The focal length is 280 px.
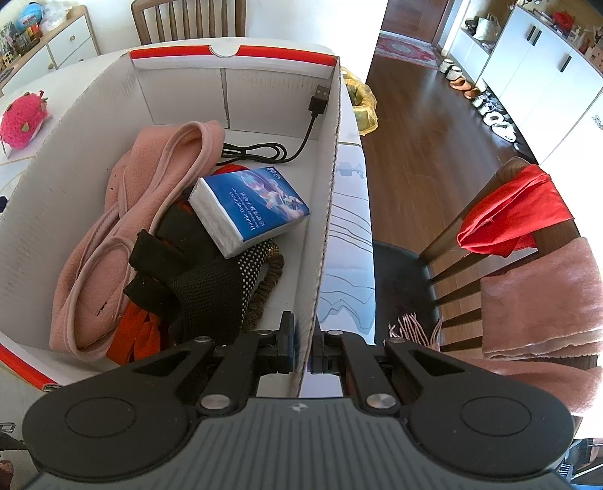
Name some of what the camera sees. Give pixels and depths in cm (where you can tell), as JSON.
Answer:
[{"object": "blue tissue pack", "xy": [253, 207], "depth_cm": 17.9}, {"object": "black USB cable", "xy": [319, 103]}, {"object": "pink strap", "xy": [124, 226], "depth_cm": 18.2}]

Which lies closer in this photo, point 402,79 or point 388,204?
point 388,204

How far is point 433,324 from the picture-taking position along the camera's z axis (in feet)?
1.843

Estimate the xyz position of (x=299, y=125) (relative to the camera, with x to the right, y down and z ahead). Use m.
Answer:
(0.001, -0.133, 0.277)

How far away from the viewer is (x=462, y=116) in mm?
1578

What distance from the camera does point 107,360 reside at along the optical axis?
0.171m

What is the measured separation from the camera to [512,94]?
1.341 m

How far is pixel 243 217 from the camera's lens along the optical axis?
17.0 centimetres

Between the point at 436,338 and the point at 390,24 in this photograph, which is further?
the point at 390,24

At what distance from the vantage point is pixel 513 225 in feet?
1.063

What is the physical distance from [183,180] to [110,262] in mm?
82

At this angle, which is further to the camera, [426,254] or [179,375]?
[426,254]

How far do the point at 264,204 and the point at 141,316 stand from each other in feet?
0.380

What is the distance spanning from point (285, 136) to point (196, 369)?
0.275m

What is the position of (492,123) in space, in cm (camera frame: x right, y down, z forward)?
(140.3, -93.3, 153.5)

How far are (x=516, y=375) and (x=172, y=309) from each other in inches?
16.57

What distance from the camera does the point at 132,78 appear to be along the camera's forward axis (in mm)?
210

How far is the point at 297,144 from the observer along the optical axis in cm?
28.9
